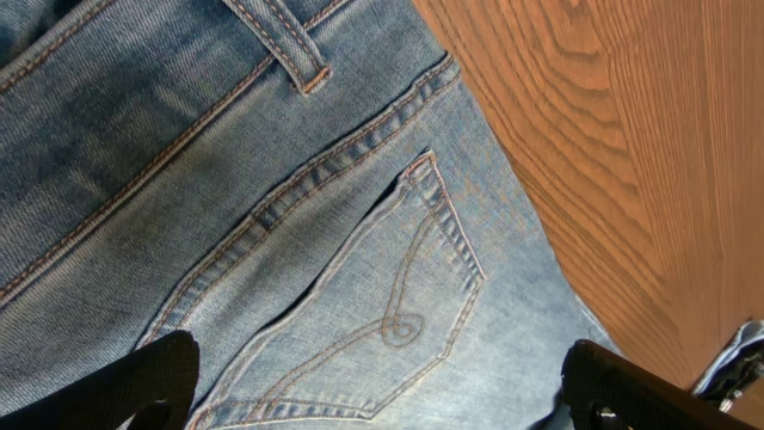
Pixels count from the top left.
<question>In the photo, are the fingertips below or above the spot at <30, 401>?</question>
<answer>above</answer>
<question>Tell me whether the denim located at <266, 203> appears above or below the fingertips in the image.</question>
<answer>above</answer>
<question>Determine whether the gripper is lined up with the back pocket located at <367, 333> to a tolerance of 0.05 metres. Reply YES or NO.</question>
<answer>NO</answer>
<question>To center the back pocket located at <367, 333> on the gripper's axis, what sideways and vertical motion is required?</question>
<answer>left 0.8 centimetres, down 8.3 centimetres</answer>
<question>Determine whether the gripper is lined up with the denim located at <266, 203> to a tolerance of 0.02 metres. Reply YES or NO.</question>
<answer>NO</answer>
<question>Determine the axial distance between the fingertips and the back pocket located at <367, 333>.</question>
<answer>about 9.6 centimetres</answer>
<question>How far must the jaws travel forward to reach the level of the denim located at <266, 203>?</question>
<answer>about 7.3 centimetres</answer>
